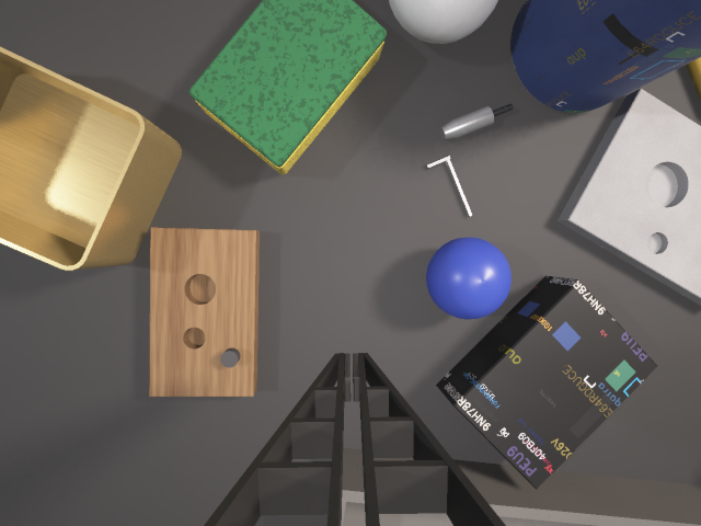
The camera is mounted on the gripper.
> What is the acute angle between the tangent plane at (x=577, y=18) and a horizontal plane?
90 deg
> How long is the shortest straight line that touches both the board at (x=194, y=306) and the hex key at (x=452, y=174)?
4 inches
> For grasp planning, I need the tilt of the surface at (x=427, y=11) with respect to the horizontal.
65 deg
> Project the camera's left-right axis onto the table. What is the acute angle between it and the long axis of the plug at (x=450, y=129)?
22 deg
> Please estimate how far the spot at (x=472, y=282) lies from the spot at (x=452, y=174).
3 inches
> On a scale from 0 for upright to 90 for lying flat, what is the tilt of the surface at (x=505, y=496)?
0 deg
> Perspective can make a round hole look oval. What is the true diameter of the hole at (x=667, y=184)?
1 inch
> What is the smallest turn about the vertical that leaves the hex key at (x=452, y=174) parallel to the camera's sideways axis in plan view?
67 deg
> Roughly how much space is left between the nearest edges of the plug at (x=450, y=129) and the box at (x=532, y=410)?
4 inches
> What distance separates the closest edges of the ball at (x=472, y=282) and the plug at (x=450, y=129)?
2 inches
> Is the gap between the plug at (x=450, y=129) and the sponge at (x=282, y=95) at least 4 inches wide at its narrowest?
no
